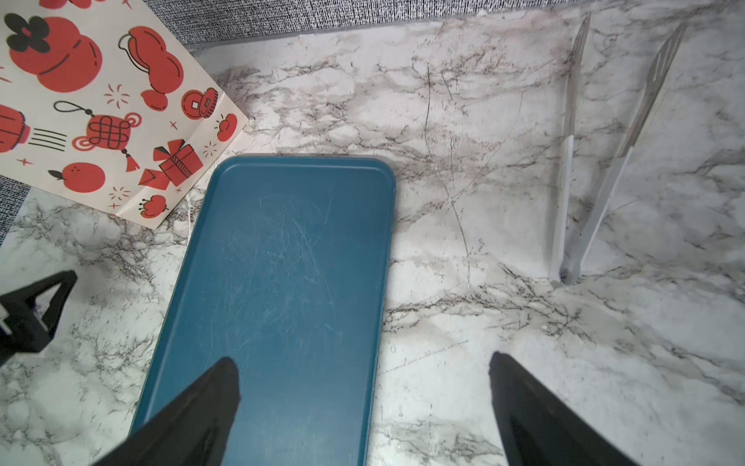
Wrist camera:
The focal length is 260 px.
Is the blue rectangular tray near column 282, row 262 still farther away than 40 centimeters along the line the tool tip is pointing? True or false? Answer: false
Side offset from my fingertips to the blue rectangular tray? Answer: 10.2 centimeters to the left
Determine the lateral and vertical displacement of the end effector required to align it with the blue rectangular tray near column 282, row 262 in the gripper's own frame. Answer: 10.2 centimeters to the left; 9.3 centimeters down
